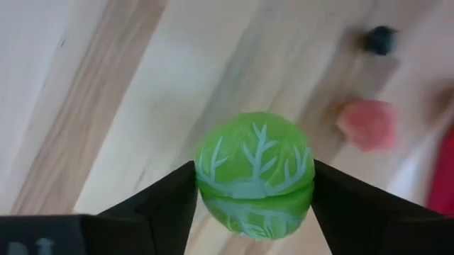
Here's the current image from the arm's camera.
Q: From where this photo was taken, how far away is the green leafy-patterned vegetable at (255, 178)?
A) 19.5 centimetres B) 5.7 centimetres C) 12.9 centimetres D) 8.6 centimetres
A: D
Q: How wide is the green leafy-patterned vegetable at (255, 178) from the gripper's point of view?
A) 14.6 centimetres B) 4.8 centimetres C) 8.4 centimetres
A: B
